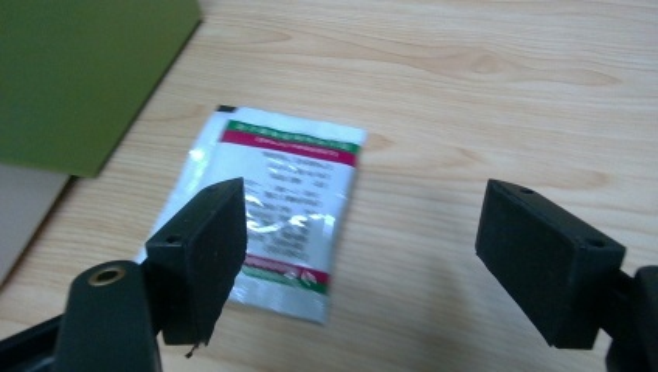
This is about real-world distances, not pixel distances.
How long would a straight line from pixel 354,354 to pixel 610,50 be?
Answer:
18.8 cm
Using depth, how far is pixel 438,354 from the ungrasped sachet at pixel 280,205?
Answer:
7.2 cm
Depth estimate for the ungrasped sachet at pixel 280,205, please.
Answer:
12.6 cm
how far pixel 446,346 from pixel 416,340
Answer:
0.9 cm
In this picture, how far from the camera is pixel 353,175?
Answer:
13.5 cm
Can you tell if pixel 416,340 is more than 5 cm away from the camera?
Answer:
yes
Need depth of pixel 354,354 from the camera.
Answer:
10.5 cm
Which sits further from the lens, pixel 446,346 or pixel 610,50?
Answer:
pixel 610,50
